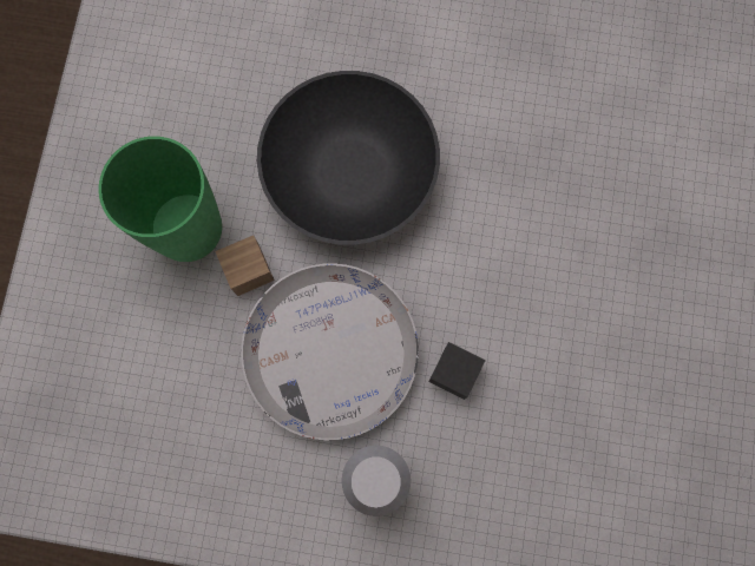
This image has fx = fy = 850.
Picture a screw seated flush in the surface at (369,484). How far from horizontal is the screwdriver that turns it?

90 degrees.

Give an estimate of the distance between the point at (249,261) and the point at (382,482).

19.3 centimetres.

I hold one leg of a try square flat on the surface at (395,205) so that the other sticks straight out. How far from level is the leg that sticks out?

47 degrees.

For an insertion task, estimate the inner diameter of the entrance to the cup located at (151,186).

6.4 centimetres.

